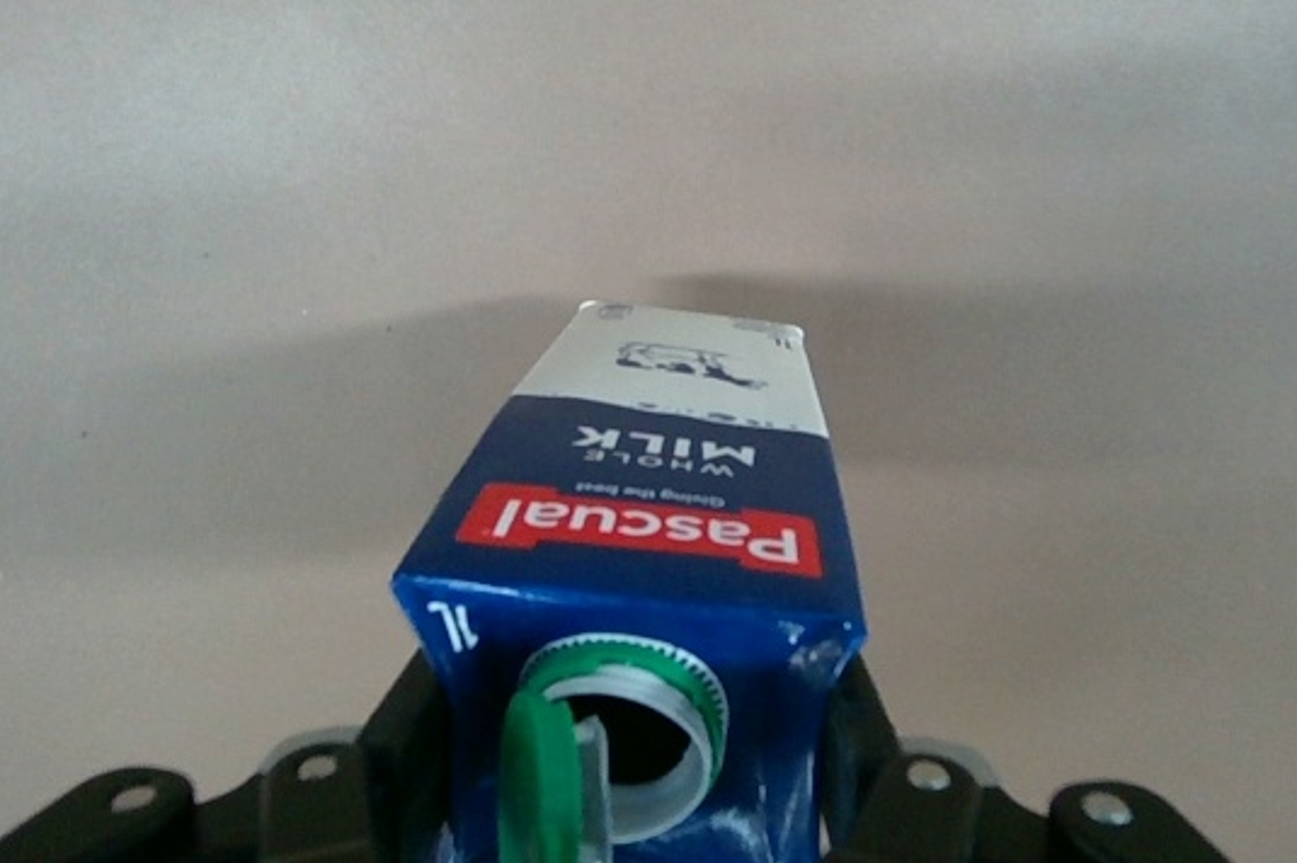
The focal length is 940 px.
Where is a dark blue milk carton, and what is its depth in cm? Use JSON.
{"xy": [626, 590], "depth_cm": 13.6}
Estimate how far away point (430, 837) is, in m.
0.136
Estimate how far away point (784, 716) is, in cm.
13.8
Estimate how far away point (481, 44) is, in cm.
35.0
